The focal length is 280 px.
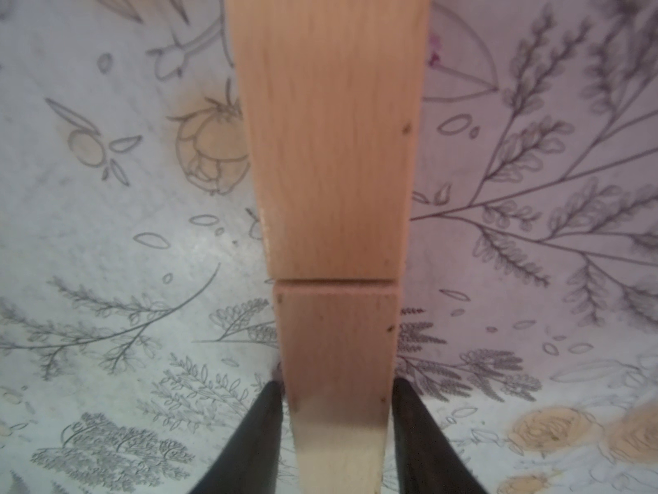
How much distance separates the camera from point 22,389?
0.108 metres

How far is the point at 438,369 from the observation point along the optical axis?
0.302 ft

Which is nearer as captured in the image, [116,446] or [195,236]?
[195,236]

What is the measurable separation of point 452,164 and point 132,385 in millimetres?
127

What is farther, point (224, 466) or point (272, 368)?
point (272, 368)

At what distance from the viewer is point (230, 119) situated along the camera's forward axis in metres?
0.061

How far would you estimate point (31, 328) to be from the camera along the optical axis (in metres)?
0.093

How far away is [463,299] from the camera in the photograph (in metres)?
0.079

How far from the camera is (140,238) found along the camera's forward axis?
2.99 inches

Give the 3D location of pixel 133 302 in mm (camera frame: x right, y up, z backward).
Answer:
(-60, -16, -86)

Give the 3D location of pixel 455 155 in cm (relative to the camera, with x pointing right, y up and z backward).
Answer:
(2.8, 1.9, -6.1)

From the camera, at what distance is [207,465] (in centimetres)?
13.0

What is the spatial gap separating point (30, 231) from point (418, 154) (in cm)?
10.3

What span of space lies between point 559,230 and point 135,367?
0.137 meters

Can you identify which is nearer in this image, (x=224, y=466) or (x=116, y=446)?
(x=224, y=466)

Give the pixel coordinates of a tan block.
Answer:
(335, 337)

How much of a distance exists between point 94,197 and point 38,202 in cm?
1.5

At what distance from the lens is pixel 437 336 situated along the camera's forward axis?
86 millimetres
